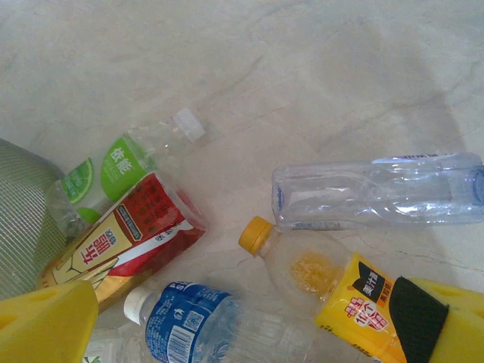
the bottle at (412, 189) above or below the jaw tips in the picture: above
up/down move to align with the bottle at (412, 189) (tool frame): 0.03 meters down
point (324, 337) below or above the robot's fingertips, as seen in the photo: below
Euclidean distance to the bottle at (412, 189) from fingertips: 0.19 meters
